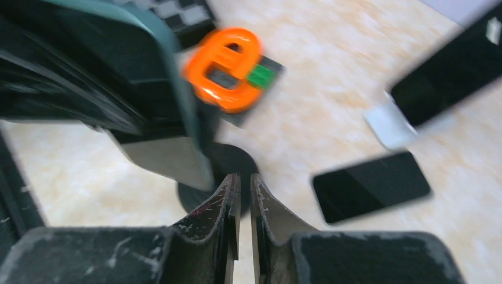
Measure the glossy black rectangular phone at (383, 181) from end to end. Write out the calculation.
Physical size ≈ 14.4 cm
Edge pixels: (317, 201), (420, 171)
Size in pixels = sqrt((420 - 317)^2 + (201 - 171)^2) = 107 px
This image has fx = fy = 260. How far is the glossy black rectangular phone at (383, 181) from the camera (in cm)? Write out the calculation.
Distance from the camera = focal length * physical size / size in pixels = 260 * 14.4 / 107 = 35.0 cm
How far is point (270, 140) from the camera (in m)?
0.377
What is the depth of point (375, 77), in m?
0.406
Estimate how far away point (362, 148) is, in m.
0.363
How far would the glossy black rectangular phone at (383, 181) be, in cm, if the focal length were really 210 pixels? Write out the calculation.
Distance from the camera = focal length * physical size / size in pixels = 210 * 14.4 / 107 = 28.3 cm
